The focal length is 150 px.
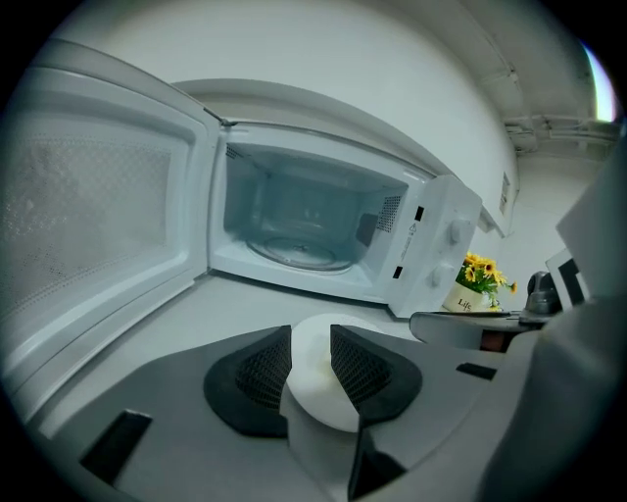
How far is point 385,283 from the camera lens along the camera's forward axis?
0.238 metres

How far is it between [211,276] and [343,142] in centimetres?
30.2

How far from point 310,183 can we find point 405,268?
13.65 inches

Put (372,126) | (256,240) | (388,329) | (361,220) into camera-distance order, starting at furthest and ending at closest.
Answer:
(361,220) > (256,240) > (388,329) > (372,126)

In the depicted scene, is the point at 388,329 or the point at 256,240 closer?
the point at 388,329

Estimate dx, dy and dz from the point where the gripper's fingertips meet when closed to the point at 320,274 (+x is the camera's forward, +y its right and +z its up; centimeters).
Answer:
(14.1, 0.4, 1.8)

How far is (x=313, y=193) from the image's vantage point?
43.7 cm

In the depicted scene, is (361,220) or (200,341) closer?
(200,341)

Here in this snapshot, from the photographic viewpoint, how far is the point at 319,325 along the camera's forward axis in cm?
18.1

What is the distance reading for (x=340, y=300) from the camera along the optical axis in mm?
269

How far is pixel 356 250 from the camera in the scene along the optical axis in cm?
37.3

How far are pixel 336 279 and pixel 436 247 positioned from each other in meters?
0.165

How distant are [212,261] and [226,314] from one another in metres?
0.101

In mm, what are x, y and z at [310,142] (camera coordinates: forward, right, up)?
(172, -5, 150)

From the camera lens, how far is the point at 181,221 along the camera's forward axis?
0.151 meters

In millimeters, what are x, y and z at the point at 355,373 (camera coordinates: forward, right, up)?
(68, 23, -67)

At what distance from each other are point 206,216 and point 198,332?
0.525 ft

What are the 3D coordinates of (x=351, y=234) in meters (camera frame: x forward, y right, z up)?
(0.444, 0.115, 0.057)

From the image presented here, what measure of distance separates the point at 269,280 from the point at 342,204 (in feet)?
1.082

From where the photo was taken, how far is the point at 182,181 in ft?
0.438

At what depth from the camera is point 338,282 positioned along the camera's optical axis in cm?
23.9

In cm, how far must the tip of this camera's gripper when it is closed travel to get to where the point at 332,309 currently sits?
14.2

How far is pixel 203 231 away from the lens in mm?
190

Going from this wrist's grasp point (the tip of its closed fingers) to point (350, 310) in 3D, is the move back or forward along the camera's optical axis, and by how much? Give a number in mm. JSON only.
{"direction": "forward", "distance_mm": 139}

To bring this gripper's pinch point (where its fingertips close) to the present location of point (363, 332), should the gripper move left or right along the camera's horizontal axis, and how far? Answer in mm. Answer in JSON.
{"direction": "right", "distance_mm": 23}

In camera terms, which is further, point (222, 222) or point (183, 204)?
point (222, 222)

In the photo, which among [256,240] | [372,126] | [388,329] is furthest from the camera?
[256,240]
